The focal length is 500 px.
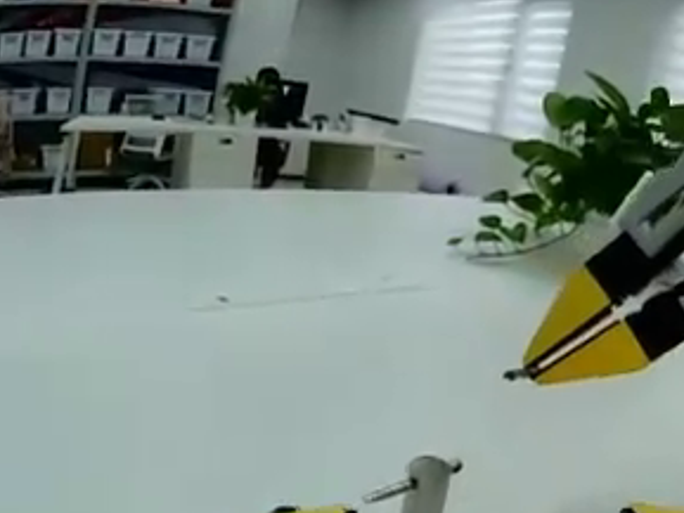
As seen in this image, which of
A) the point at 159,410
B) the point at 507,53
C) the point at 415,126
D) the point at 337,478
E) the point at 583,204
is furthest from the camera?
the point at 415,126

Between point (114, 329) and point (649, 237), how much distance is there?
0.429m

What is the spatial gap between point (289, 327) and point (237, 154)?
102.66 inches

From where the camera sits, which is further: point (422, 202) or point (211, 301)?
point (422, 202)

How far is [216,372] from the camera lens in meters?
0.382

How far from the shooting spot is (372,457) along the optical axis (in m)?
0.301

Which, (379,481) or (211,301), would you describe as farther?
(211,301)

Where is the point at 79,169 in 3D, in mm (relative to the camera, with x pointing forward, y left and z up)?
(4273, 2569, 842)

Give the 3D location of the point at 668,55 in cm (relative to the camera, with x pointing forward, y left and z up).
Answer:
(215.6, -169.9, 116.8)

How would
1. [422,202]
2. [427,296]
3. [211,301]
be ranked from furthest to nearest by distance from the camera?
[422,202] > [427,296] > [211,301]

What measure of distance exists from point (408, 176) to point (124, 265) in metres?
2.970

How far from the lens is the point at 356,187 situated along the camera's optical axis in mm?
3488

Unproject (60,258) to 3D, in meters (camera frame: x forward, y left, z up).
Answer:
(0.577, 0.373, 0.004)

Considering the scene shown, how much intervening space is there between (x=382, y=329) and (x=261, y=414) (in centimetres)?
19.0

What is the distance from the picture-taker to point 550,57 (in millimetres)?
2963

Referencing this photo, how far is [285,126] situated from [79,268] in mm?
3172

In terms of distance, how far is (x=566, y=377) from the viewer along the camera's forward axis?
0.177 meters

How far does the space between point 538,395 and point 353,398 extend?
0.159 meters

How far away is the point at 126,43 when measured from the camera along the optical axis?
4372mm

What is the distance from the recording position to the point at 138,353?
395 mm

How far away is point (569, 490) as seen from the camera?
272mm

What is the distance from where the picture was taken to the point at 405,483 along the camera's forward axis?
19.7cm

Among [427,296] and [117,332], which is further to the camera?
[427,296]
